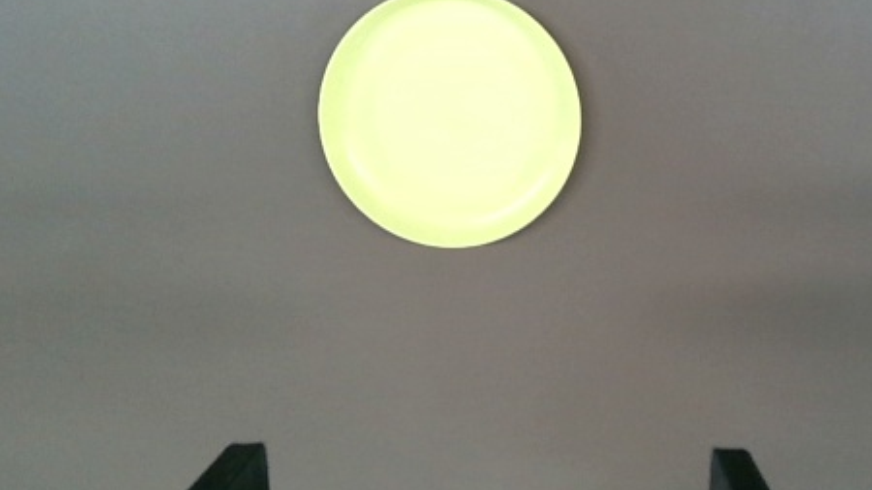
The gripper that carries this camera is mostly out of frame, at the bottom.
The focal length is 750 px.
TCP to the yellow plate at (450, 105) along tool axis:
38.6 centimetres
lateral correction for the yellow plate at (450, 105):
left
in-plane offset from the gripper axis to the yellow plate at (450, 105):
5.5 centimetres left / 8.0 centimetres up
